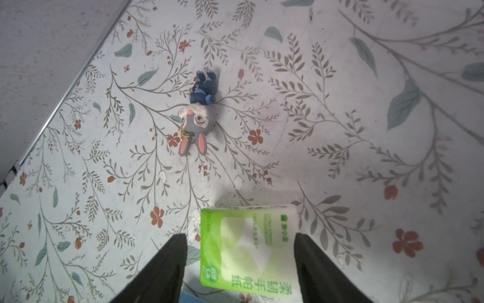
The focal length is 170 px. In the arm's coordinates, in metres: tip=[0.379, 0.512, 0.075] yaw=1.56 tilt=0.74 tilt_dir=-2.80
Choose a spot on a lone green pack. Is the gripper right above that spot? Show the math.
Lone green pack: pixel (249, 249)
Going straight down, the gripper lands at: (250, 235)
Offset right in the image ≈ -0.001 m
Offset up in the image ≈ -0.008 m
Image right, in the arm's axes = (cos(yaw), sin(yaw)) = (cos(1.56), sin(1.56)) = (0.011, 1.000)
Image up, in the arm's axes = (-sin(yaw), cos(yaw)) = (-1.000, 0.011)
Move = offset right × image right + offset up × image up = -0.001 × (0.011, 1.000) + (-0.008) × (-1.000, 0.011) = (0.008, -0.001) m
Target = tip + move = (0.379, 0.512) + (0.008, -0.001) = (0.387, 0.511) m
Length of the move = √(0.008² + (-0.001)²) = 0.008 m
Lined up (within 0.02 m)? 0.008 < 0.02, so yes
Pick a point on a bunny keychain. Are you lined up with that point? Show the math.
Bunny keychain: pixel (196, 115)
Going straight down, the gripper lands at: (250, 235)
Offset right in the image ≈ -0.048 m
Offset up in the image ≈ 0.086 m
Image right, in the arm's axes = (cos(yaw), sin(yaw)) = (cos(1.56), sin(1.56)) = (0.011, 1.000)
Image up, in the arm's axes = (-sin(yaw), cos(yaw)) = (-1.000, 0.011)
Move = offset right × image right + offset up × image up = -0.048 × (0.011, 1.000) + 0.086 × (-1.000, 0.011) = (-0.087, -0.047) m
Target = tip + move = (0.379, 0.512) + (-0.087, -0.047) = (0.292, 0.465) m
Length of the move = √((-0.087)² + (-0.047)²) = 0.099 m
Lined up (within 0.02 m)? 0.099 ≥ 0.02, so no
